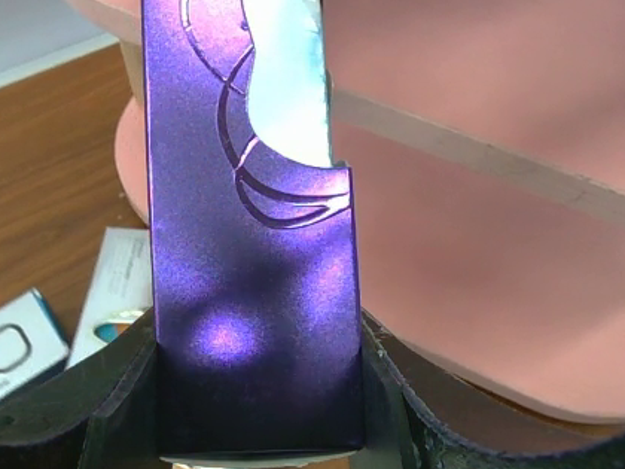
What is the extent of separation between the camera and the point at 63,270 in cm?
36.6

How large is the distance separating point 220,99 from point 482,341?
0.840ft

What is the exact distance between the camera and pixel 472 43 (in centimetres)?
21.2

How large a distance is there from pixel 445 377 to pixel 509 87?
0.445ft

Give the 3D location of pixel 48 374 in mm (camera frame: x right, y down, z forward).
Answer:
(-137, 73, 292)

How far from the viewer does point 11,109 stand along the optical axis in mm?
431

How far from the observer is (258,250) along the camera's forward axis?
120 mm

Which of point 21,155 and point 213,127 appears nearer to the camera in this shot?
point 213,127

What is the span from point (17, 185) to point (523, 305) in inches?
13.46

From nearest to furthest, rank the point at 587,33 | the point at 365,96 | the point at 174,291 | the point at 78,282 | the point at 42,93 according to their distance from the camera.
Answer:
1. the point at 174,291
2. the point at 365,96
3. the point at 587,33
4. the point at 78,282
5. the point at 42,93

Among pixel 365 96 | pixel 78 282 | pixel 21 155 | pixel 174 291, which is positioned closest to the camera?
pixel 174 291

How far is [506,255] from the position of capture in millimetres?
366

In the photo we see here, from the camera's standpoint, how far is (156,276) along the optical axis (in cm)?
11.9

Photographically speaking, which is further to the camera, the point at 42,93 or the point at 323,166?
the point at 42,93

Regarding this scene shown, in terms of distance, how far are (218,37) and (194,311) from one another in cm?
5.9

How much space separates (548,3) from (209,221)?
17.4 cm

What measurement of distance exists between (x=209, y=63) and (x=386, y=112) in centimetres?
8.6

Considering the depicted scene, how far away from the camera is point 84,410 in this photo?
77 mm

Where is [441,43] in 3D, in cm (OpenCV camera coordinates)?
(4.5, -6.7, 21.1)

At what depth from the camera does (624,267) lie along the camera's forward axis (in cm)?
36.7

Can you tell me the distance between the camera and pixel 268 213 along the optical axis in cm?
12.2

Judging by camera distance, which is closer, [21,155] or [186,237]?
[186,237]

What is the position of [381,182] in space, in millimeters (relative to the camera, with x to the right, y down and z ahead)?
(44, -34, 388)
